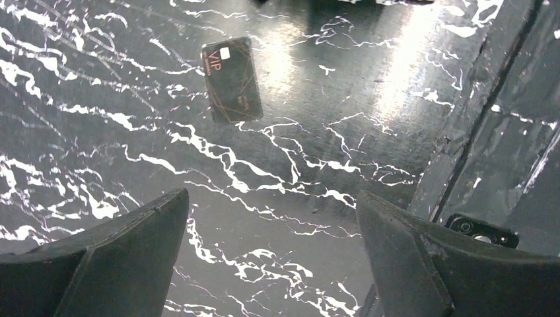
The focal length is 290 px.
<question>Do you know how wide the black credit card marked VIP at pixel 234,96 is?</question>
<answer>55mm</answer>
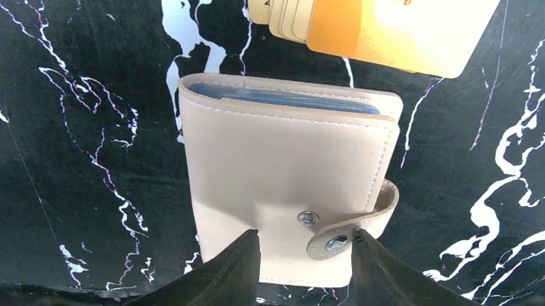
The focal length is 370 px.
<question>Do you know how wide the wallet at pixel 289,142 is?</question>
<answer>87mm</answer>
